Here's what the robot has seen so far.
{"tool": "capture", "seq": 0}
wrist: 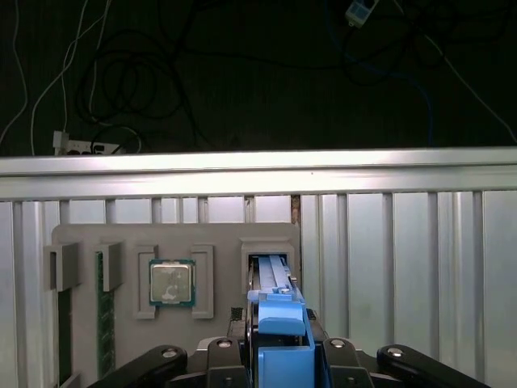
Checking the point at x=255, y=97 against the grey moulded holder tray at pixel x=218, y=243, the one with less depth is the grey moulded holder tray at pixel x=218, y=243.
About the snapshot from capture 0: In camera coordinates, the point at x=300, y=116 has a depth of 1.088 m.
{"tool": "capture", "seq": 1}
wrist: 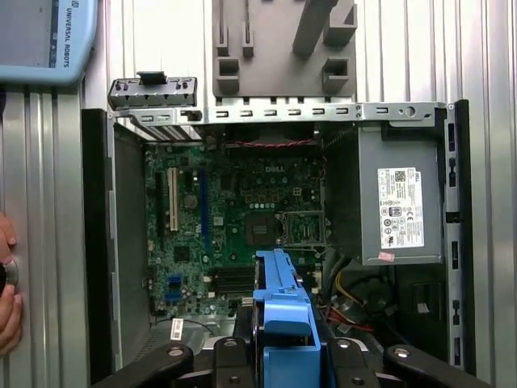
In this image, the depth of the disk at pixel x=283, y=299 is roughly 0.135 m.
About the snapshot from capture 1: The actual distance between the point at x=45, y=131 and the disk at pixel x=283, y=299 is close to 0.473 m.
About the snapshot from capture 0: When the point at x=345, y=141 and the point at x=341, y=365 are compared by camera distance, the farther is the point at x=345, y=141.
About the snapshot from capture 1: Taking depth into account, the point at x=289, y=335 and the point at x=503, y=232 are 0.498 m apart.
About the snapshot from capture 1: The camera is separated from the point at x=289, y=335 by 0.118 m.
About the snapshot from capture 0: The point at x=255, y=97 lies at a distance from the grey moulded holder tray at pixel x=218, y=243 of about 0.903 m.
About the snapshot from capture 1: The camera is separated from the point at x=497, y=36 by 0.473 m.
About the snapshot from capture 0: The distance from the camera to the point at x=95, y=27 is 1.088 m.
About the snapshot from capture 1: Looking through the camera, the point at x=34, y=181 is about 0.457 m away.
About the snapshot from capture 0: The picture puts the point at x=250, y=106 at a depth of 1.085 m.
